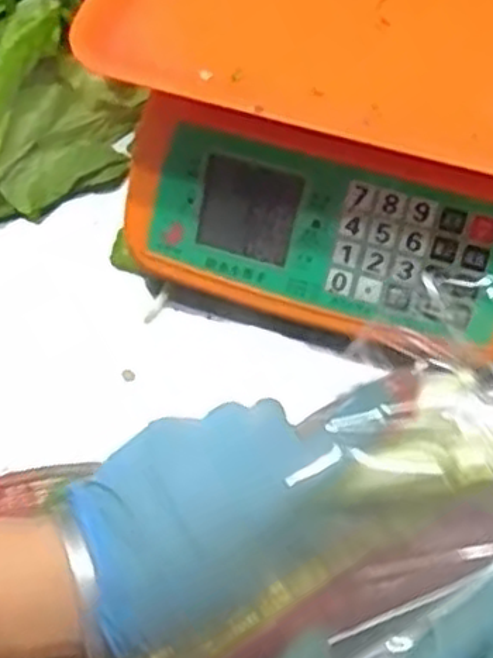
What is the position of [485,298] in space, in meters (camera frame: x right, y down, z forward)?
(0.126, -0.016, 0.456)

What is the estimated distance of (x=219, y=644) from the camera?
1.227 feet

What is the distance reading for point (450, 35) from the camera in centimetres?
45.8

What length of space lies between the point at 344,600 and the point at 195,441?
0.321 feet

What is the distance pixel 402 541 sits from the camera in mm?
395

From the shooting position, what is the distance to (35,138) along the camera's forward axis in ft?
1.831

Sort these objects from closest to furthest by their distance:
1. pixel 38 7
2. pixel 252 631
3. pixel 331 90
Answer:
pixel 252 631
pixel 331 90
pixel 38 7

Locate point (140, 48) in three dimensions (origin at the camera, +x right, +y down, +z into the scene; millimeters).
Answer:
(-54, -143, 453)

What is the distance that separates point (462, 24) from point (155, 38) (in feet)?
0.531

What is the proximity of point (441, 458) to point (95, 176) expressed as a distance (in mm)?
295

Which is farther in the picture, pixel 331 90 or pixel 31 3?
pixel 31 3

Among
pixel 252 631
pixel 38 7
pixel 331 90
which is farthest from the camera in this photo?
pixel 38 7

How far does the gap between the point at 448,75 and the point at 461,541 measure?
0.762 ft

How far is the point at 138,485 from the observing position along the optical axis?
364 mm

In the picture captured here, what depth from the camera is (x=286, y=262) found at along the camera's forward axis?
1.580 ft

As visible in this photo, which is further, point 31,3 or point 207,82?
point 31,3

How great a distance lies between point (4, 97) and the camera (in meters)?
0.547

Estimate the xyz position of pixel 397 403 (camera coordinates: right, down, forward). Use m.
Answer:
(0.068, 0.033, 0.389)

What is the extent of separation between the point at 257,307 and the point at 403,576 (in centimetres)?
17.6

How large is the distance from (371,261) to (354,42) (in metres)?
0.114

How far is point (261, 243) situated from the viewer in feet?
1.585

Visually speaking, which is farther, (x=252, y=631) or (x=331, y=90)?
(x=331, y=90)

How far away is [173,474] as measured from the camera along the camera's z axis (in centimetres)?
36.8
